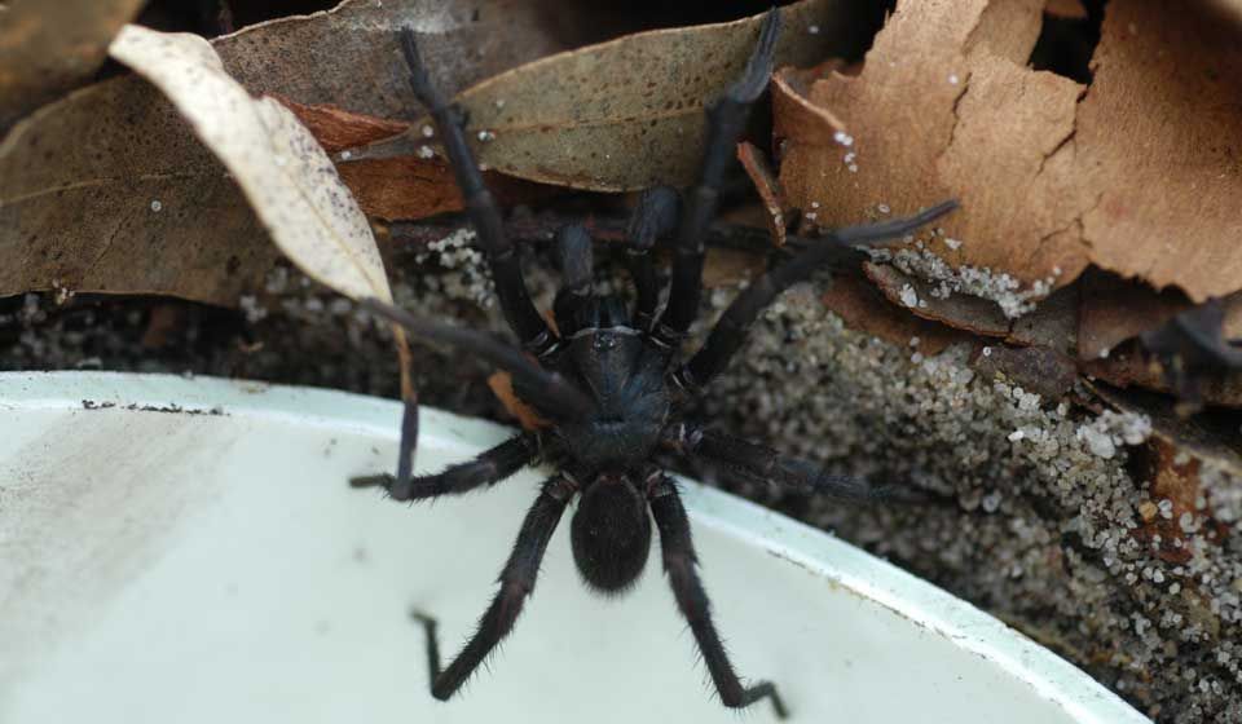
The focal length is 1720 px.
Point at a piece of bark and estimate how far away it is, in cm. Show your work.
Location: (937, 305)
Opposite edges: (863, 272), (1008, 330)
Apparent span = sqrt((1008 - 863)^2 + (330 - 272)^2) = 156 px
Actual span: about 1.3 cm
Distance = focal length * actual span / apparent span = 1720 * 1.3 / 156 = 14.3 cm
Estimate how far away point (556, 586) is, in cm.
15.4
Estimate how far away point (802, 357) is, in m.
0.155
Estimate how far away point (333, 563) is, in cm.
15.1
